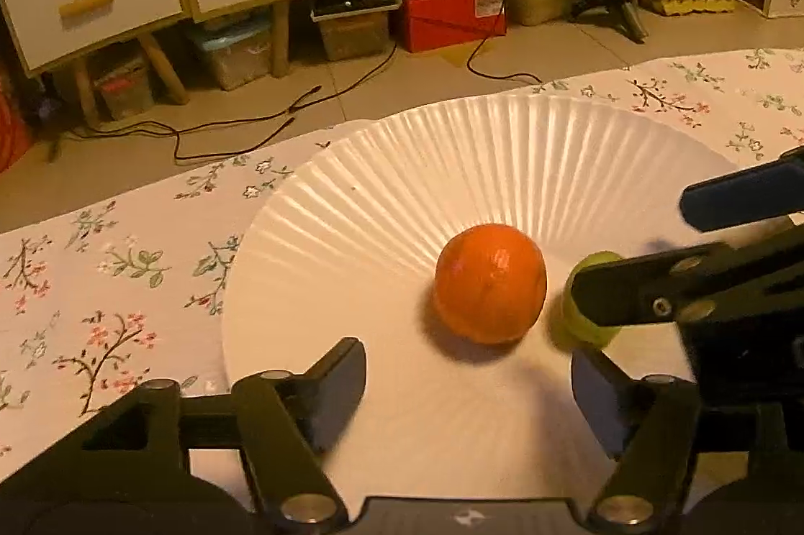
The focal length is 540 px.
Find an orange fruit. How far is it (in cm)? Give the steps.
Position in the image: (490, 284)
Edge pixels: (480, 344), (500, 224)
Size in the image = √((500 − 480)² + (344 − 224)²) = 122 px
True size ≈ 4.1 cm
Depth = focal length × true size / size in the image = 540 × 4.1 / 122 = 18.1 cm
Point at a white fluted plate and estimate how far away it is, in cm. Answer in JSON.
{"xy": [338, 254], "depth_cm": 20.1}
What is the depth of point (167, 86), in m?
0.974
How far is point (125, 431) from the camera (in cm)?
7.4
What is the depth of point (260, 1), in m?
0.908
